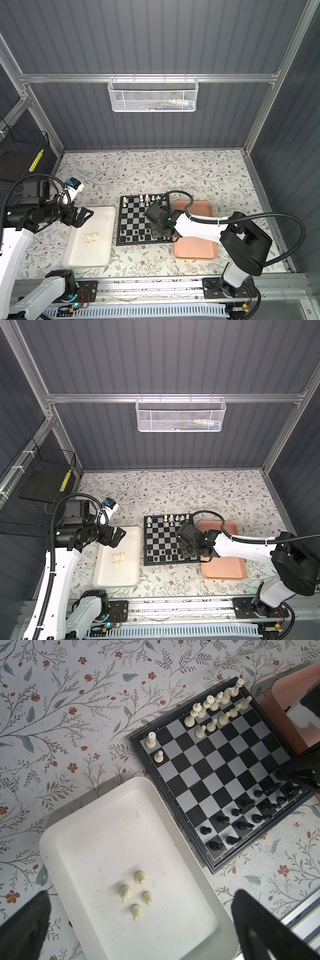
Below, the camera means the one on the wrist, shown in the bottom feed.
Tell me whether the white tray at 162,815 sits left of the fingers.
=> no
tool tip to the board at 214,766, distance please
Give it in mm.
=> Approximately 279 mm.
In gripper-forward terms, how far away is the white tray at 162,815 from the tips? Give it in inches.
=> About 7.7 in, forward only.
